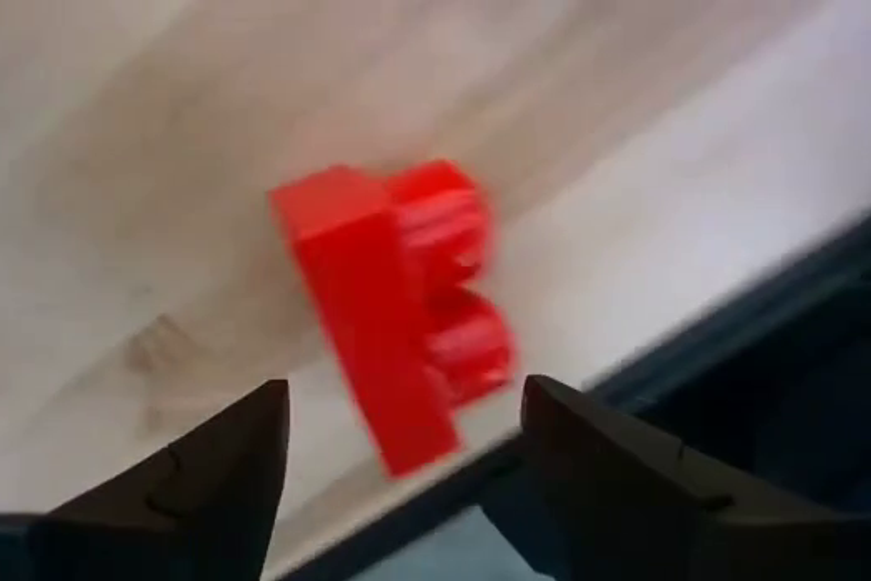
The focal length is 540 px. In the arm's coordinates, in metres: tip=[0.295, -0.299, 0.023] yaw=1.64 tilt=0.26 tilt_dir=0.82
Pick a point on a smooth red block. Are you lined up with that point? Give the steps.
Smooth red block: at (385, 233)
Where the gripper would land: (409, 399)
Gap right in the picture ≈ -0.007 m
Gap up in the picture ≈ 0.041 m
Picture right, in the arm's axes = (cos(yaw), sin(yaw)) = (cos(1.64), sin(1.64)) = (-0.069, 0.998)
Picture up, in the arm's axes = (-sin(yaw), cos(yaw)) = (-0.998, -0.069)
Move = gap right × picture right + gap up × picture up = -0.007 × (-0.069, 0.998) + 0.041 × (-0.998, -0.069) = (-0.040, -0.010) m
Target = tip + move = (0.295, -0.299) + (-0.040, -0.010) = (0.255, -0.309) m
Length of the move = √((-0.040)² + (-0.010)²) = 0.041 m
Lined up (within 0.02 m)? 0.041 ≥ 0.02, so no
